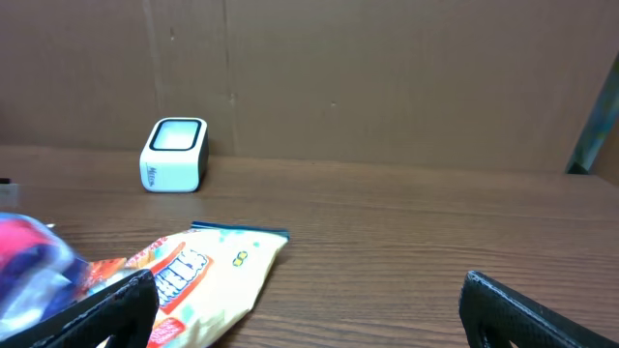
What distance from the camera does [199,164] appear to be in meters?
0.51

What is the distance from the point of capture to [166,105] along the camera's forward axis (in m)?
0.62

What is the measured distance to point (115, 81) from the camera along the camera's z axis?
60.4cm

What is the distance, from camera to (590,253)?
0.41m

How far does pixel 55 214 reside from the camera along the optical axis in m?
0.44

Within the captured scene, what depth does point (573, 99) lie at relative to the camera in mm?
569

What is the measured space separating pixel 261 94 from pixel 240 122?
0.237 feet

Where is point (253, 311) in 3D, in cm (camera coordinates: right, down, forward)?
(-5.2, 13.6, 30.5)

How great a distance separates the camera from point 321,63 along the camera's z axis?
1.864ft

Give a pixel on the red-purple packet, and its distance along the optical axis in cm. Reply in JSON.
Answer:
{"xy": [23, 261], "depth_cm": 23.6}

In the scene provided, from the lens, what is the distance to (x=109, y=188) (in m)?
0.51

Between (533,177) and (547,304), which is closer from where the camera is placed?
(547,304)

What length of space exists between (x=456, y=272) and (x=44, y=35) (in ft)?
2.58

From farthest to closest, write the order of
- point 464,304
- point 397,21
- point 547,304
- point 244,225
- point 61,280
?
1. point 397,21
2. point 244,225
3. point 547,304
4. point 61,280
5. point 464,304

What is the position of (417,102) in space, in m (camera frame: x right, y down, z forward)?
(0.208, -0.131, 0.588)

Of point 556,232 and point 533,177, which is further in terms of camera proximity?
point 533,177

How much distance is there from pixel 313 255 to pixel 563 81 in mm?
551

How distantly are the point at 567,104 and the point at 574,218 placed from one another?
0.23 metres
